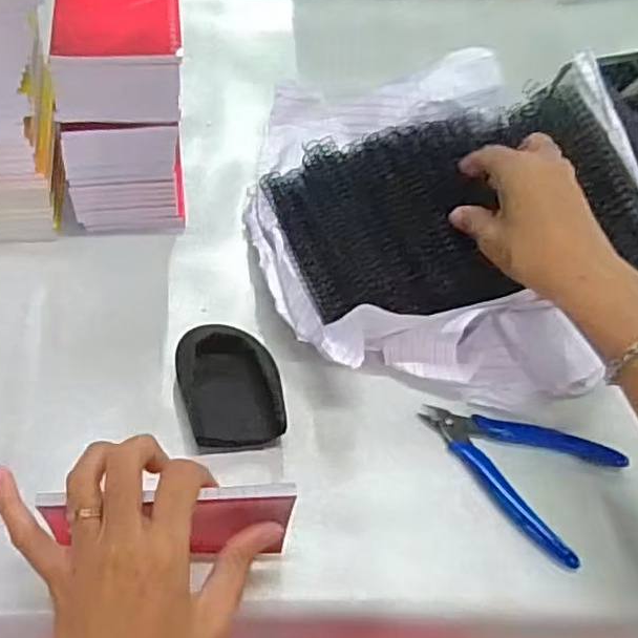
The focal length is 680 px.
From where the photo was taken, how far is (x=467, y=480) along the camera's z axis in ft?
1.402

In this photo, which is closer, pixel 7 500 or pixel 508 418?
pixel 7 500

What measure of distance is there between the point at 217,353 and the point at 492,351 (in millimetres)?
180

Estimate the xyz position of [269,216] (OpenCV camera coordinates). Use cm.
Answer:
(-4.0, -7.5, 51.1)

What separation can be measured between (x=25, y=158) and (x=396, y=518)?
0.339 meters

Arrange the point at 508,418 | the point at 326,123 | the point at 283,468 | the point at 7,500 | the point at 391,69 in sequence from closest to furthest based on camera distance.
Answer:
the point at 7,500 < the point at 283,468 < the point at 508,418 < the point at 326,123 < the point at 391,69

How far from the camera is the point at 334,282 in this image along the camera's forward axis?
1.545 feet

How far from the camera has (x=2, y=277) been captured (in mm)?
477

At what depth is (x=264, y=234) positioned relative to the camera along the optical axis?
498mm

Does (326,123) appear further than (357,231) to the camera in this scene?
Yes

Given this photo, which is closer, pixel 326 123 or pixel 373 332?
pixel 373 332

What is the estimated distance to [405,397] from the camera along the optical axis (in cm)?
45.8

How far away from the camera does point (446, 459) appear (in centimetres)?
43.6

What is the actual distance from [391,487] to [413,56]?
0.455m

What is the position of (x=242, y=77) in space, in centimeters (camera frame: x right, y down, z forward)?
(-7.6, -22.5, 65.0)

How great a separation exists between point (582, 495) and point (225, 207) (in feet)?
1.068

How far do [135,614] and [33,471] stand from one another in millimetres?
153

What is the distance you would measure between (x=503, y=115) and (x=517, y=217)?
17.9 centimetres

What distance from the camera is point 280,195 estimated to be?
0.528 metres

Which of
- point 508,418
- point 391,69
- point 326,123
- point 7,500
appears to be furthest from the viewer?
point 391,69

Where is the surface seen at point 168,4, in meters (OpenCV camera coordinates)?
(-0.097, -0.196, 0.431)

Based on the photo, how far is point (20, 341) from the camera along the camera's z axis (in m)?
0.443

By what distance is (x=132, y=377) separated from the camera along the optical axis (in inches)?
17.49
